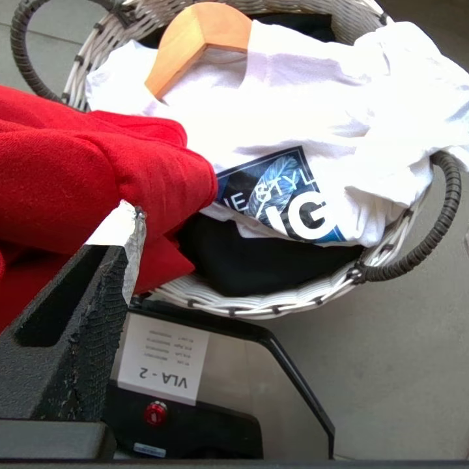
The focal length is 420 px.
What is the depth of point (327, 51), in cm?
40.4
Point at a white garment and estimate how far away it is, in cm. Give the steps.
Position in the image: (342, 109)
Edge pixels: (280, 235), (282, 27)
Size in the image = sqrt((282 - 280)^2 + (235 - 27)^2) = 208 px
Physical size: about 20.5 cm
Distance from the camera = focal length * physical size / size in the image = 420 * 20.5 / 208 = 41.4 cm
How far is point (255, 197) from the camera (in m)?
0.41
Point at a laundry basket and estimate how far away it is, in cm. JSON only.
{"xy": [125, 21], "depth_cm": 44.7}
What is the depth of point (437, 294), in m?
0.77
